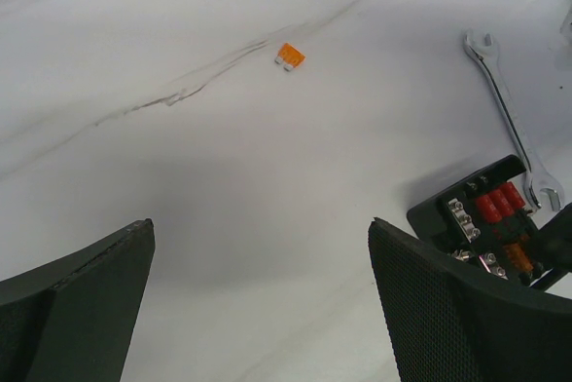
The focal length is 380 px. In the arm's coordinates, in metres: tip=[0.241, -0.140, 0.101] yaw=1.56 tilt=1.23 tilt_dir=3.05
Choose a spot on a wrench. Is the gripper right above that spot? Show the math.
Wrench: pixel (482, 51)
Spot straight below the gripper: (215, 258)
Gap right in the picture ≈ 0.231 m
Gap up in the picture ≈ 0.191 m
Picture right, in the arm's axes = (cos(yaw), sin(yaw)) = (cos(1.56), sin(1.56)) = (0.011, 1.000)
Picture up, in the arm's axes = (-sin(yaw), cos(yaw)) = (-1.000, 0.011)
Move = gap right × picture right + gap up × picture up = 0.231 × (0.011, 1.000) + 0.191 × (-1.000, 0.011) = (-0.188, 0.233) m
Target = tip + move = (0.241, -0.140) + (-0.188, 0.233) = (0.053, 0.093) m
Distance to move = √((-0.188)² + 0.233²) = 0.299 m
Lined up (within 0.02 m)? 0.299 ≥ 0.02, so no
